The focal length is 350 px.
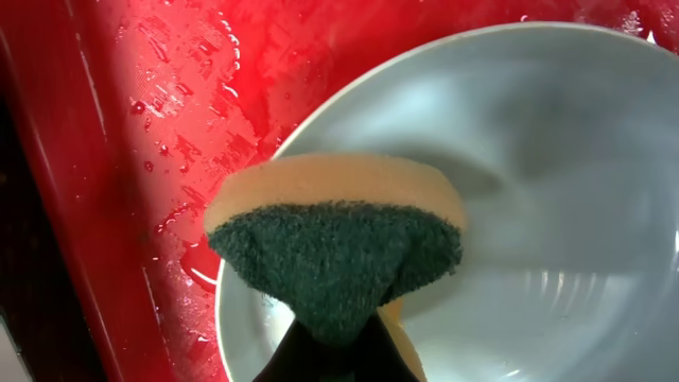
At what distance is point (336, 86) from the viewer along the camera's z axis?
0.357 feet

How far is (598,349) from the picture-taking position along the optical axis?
0.467 ft

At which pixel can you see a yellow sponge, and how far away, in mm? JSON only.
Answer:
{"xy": [338, 249], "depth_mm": 68}

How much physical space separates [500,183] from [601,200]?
0.04m

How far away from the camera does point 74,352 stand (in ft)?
0.34

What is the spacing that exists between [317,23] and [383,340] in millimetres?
88

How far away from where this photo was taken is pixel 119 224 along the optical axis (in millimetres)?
116

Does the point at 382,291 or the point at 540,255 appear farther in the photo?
the point at 540,255

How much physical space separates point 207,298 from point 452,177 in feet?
0.33

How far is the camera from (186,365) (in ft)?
0.46

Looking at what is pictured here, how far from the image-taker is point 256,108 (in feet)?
0.36

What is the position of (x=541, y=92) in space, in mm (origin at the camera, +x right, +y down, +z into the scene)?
(63, -31, 107)

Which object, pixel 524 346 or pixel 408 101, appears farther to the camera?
pixel 524 346

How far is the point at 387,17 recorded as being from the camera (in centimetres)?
10.3

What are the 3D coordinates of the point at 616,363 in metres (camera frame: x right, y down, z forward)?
(0.116, 0.072, 0.142)

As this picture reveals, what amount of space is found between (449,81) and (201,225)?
0.10m

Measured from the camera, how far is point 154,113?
108 millimetres

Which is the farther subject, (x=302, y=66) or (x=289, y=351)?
(x=302, y=66)
